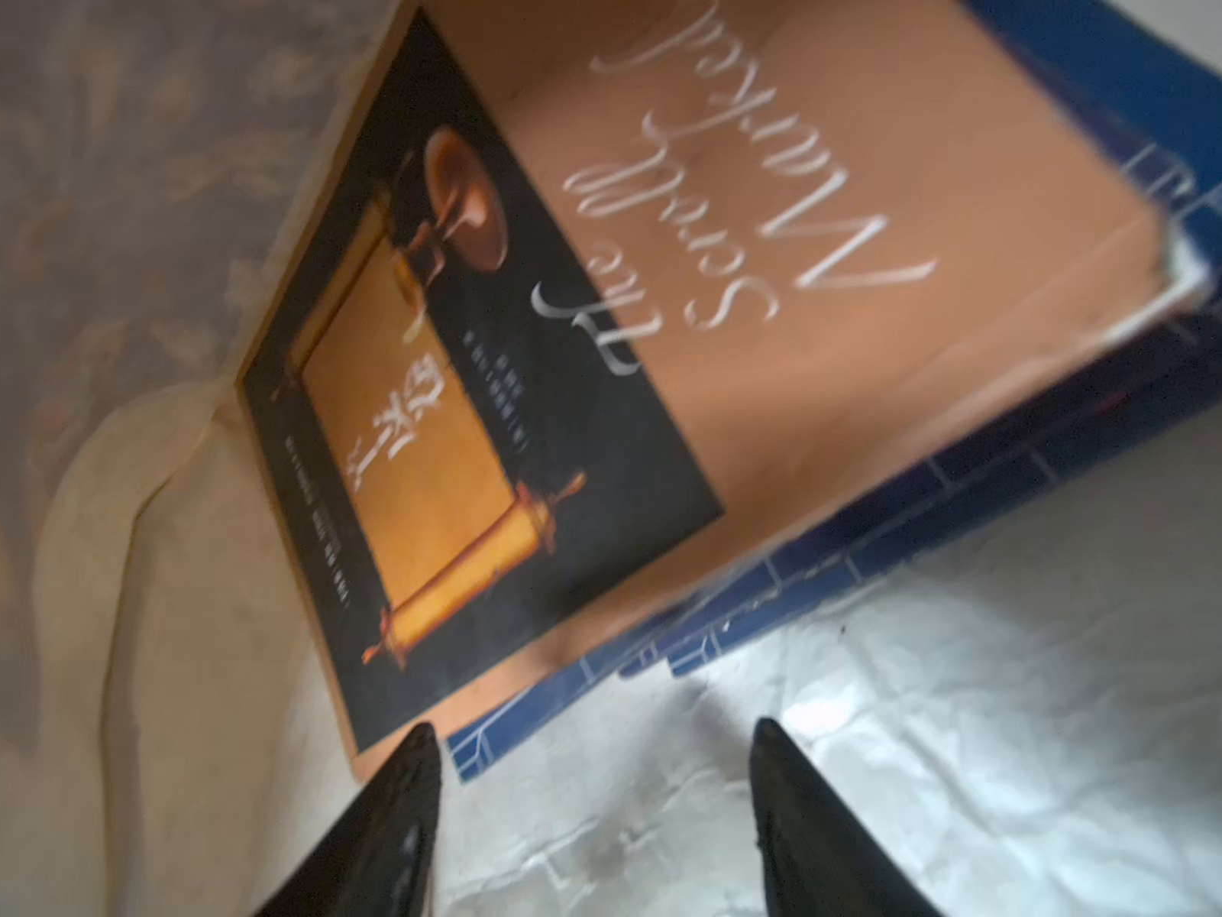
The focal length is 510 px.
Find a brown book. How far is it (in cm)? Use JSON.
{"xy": [694, 253], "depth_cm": 9.2}
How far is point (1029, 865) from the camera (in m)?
0.114
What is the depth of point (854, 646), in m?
0.144
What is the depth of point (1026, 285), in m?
0.067
